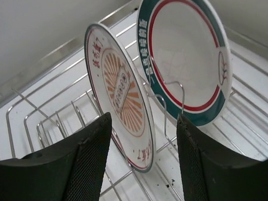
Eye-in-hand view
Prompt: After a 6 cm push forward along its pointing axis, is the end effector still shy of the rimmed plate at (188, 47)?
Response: Yes.

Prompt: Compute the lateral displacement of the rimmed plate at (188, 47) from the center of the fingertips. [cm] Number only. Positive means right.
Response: 4.7

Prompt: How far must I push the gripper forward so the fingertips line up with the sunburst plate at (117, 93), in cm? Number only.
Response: 8.9

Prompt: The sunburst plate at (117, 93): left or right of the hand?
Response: left

